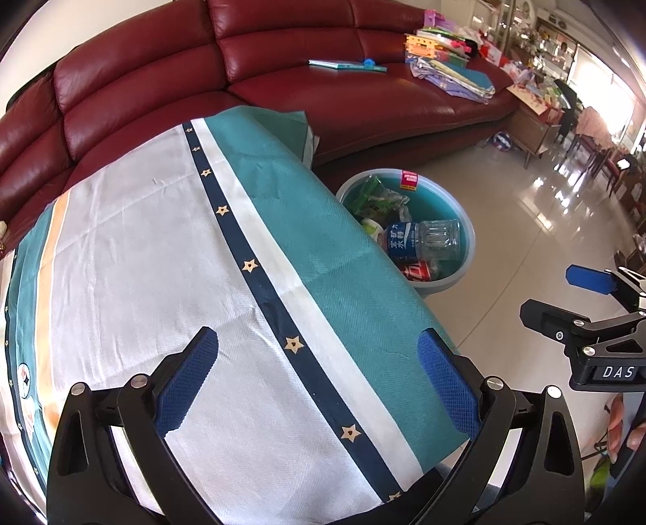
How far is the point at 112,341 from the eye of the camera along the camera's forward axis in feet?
0.62

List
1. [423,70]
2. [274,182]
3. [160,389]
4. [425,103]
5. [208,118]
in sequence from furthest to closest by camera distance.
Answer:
1. [423,70]
2. [425,103]
3. [208,118]
4. [274,182]
5. [160,389]

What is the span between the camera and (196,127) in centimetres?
39.7

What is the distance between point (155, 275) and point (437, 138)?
3.381 ft

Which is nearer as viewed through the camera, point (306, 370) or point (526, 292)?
point (306, 370)

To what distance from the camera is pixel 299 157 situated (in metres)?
0.52

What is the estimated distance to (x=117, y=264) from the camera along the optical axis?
23.7cm

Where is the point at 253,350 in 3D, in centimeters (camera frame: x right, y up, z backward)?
(-5.3, -7.5, -19.6)

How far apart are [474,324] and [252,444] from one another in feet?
2.58

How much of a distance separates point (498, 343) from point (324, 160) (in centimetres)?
81.0

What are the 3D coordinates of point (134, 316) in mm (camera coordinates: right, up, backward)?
(-190, -56, -205)

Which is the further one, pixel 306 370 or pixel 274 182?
pixel 274 182

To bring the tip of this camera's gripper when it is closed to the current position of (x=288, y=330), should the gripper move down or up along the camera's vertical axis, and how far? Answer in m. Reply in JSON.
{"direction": "down", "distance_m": 0.023}

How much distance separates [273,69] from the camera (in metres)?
0.79

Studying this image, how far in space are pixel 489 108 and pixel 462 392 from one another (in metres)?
1.39

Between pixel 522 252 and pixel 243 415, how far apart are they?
1.23 metres

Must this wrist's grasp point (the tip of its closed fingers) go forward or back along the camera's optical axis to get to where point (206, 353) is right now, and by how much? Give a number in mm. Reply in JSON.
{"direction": "back", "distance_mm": 34}

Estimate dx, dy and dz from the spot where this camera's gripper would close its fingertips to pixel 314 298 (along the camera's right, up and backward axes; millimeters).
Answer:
(-1, 3, -92)

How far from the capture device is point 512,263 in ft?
2.67

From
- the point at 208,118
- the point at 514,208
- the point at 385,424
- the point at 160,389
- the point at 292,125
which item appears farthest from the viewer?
the point at 514,208

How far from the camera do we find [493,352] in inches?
24.83

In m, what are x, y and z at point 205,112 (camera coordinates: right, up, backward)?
(-0.335, 0.458, -0.602)

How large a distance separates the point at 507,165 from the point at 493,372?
4.612 feet

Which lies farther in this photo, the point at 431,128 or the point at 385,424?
the point at 431,128

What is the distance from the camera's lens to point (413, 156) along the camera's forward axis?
0.84 metres

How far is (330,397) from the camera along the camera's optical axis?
0.18m

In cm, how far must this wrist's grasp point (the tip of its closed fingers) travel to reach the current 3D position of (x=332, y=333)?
8.1
